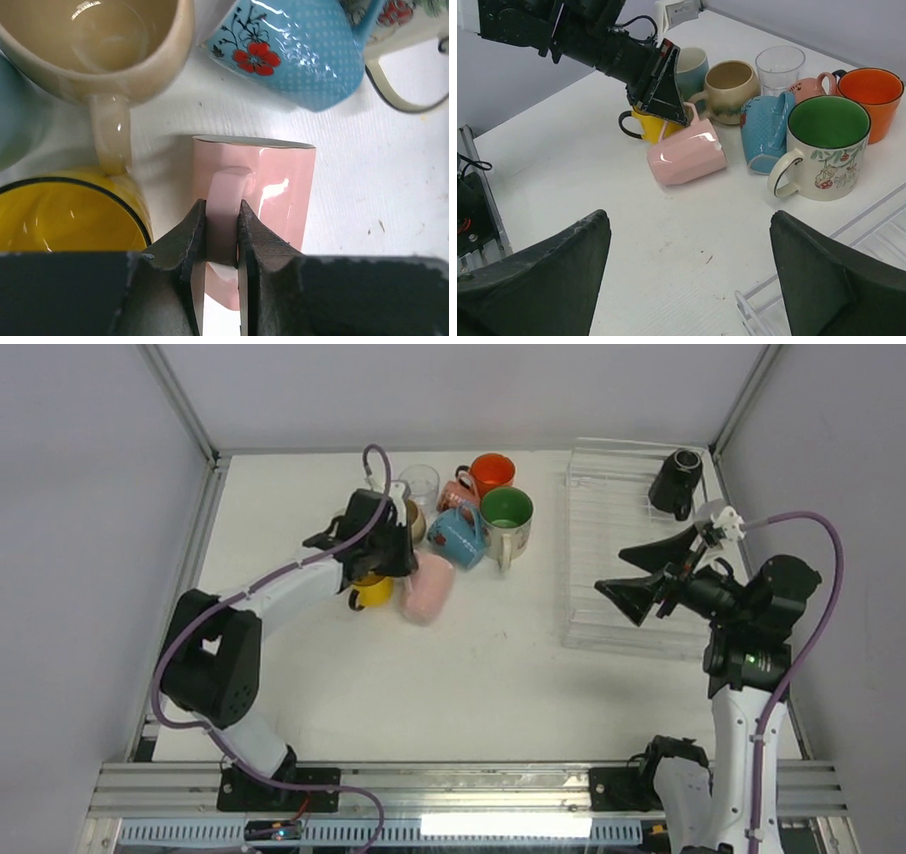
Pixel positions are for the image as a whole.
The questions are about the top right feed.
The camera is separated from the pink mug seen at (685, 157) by fifty-one centimetres.
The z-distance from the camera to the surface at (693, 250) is forty-six centimetres.
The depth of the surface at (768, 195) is forty-nine centimetres.
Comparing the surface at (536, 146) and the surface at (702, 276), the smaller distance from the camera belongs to the surface at (702, 276).
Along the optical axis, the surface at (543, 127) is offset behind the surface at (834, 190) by thirty-one centimetres.
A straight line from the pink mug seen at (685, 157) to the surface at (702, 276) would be eighteen centimetres long.
